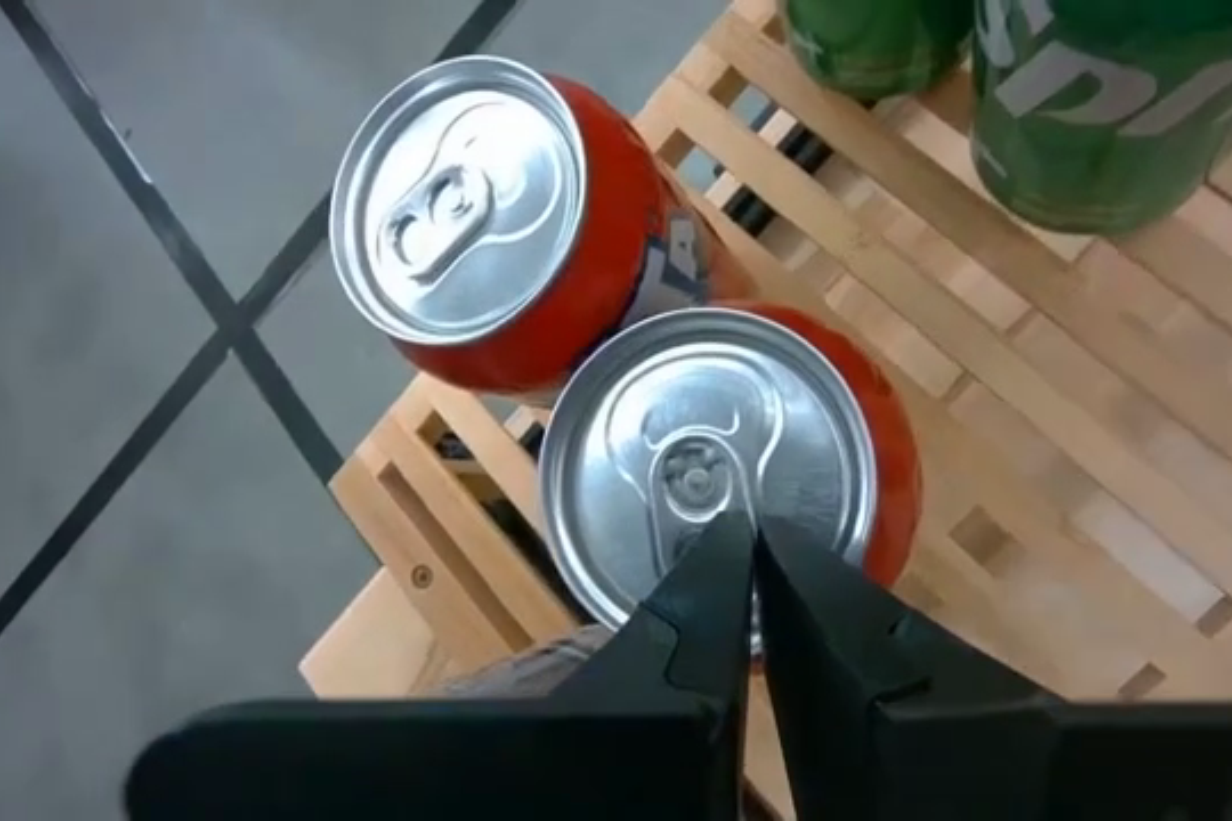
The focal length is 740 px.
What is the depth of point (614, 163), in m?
0.130
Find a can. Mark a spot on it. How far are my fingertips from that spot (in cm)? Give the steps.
Where the fingertips would meet: pixel (755, 546), depth: about 11.0 cm
Can: pixel (521, 238), depth: about 12.6 cm
Ahead = object depth - fingertip depth = 12.6 - 11.0 = 1.6 cm
Right of the fingertips: about -3.8 cm
Down from the fingertips: about -5.0 cm
Straight-line distance = sqrt(ahead^2 + right^2 + down^2) = sqrt(1.6^2 + (-3.8)^2 + (-5.0)^2) = 6.5 cm
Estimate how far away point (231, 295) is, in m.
1.649
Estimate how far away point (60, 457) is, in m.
1.796
